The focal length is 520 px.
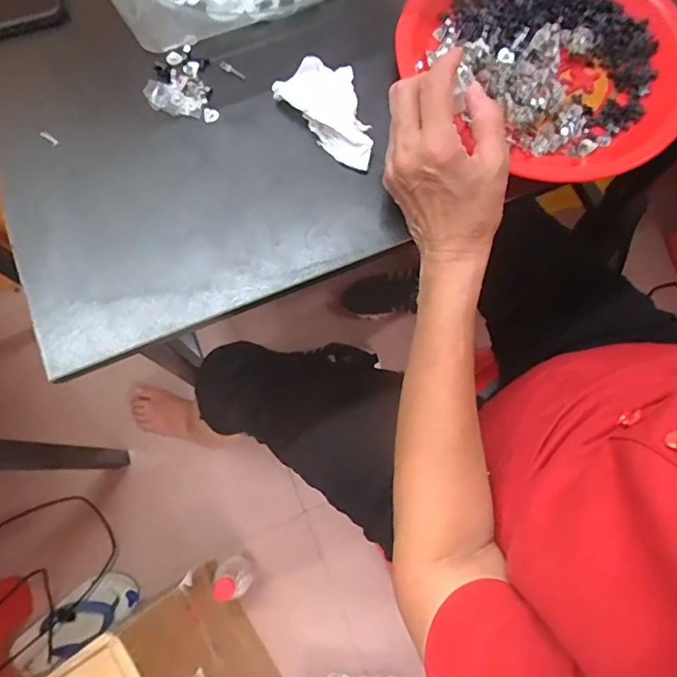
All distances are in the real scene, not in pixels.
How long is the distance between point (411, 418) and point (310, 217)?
165mm

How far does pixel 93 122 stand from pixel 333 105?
0.637ft

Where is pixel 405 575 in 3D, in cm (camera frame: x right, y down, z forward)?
(4.1, 14.5, 32.8)

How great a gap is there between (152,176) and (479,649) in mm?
375

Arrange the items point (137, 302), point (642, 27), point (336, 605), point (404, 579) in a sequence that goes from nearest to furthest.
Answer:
point (404, 579), point (137, 302), point (642, 27), point (336, 605)

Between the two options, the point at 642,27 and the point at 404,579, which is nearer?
the point at 404,579

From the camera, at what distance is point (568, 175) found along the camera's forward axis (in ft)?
1.214

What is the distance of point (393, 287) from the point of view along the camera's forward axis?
109.4 cm

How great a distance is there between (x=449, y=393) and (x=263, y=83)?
289 millimetres

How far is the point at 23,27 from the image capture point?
429mm

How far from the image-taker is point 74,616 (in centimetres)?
97.2

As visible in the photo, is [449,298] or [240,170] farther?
[240,170]

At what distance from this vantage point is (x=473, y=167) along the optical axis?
0.325 m

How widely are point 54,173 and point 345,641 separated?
0.945 metres

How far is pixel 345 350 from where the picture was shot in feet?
3.476

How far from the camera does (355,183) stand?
395mm

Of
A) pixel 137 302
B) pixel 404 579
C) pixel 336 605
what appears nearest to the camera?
pixel 404 579

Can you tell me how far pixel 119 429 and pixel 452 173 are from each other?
95.4 cm

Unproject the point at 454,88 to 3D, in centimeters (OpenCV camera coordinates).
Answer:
(7.6, -16.5, 33.1)

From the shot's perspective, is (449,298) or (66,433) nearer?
(449,298)

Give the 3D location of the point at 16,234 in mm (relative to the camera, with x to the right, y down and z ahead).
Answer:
(-237, -77, 373)

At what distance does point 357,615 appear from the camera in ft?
3.323

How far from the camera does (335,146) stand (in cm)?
39.5
